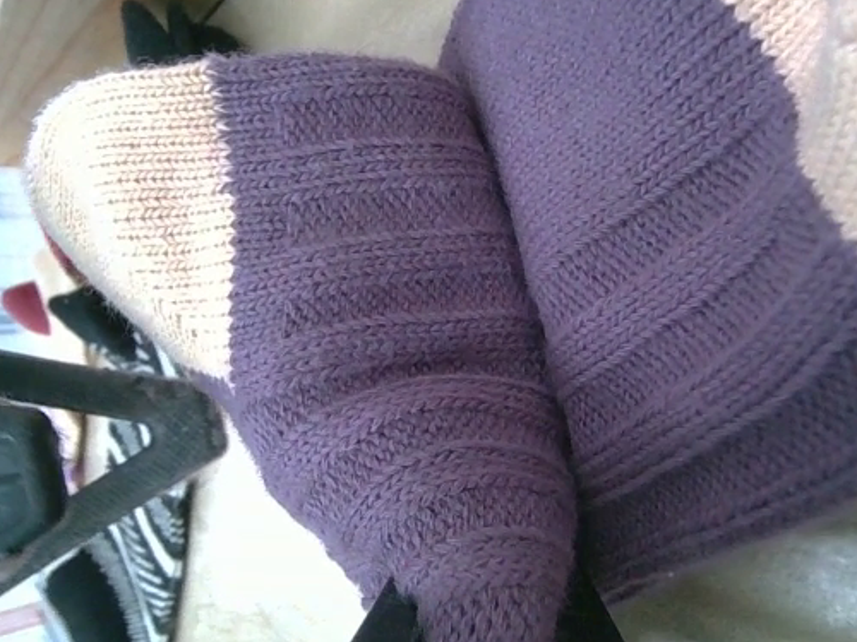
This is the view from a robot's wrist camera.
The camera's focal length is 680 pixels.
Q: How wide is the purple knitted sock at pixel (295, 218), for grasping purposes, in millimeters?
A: 44
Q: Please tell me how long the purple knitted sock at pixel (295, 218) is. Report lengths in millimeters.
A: 75
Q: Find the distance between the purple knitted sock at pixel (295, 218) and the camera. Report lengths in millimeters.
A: 82
